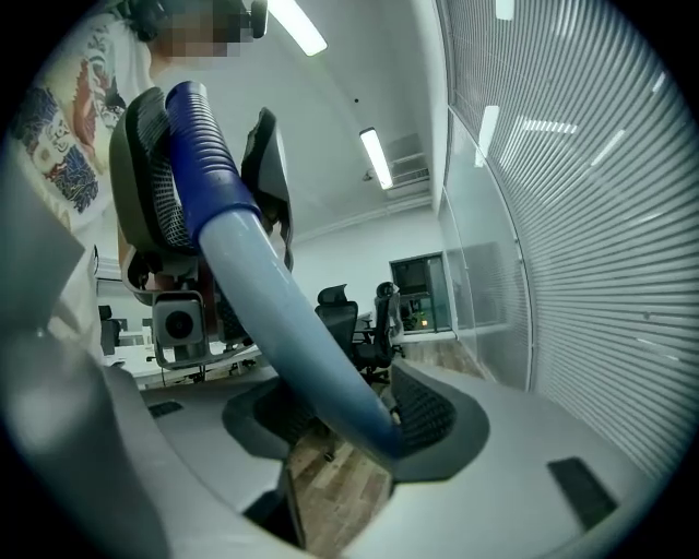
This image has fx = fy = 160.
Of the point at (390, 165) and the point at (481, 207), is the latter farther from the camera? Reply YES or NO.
NO
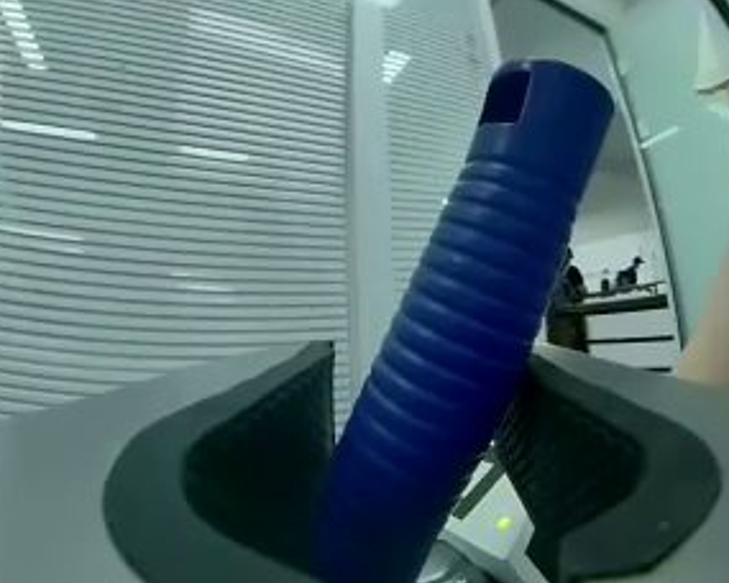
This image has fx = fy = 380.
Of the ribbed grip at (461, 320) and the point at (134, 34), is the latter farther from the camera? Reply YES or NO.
YES
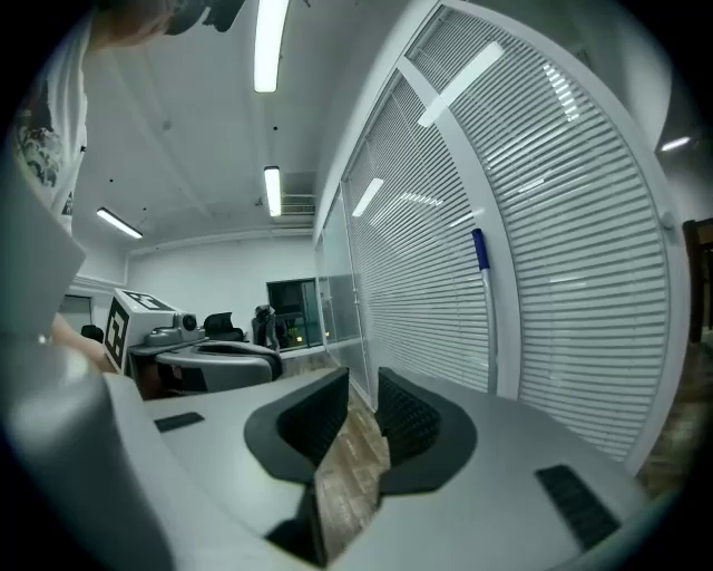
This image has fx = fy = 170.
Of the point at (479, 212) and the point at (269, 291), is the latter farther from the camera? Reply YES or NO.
YES
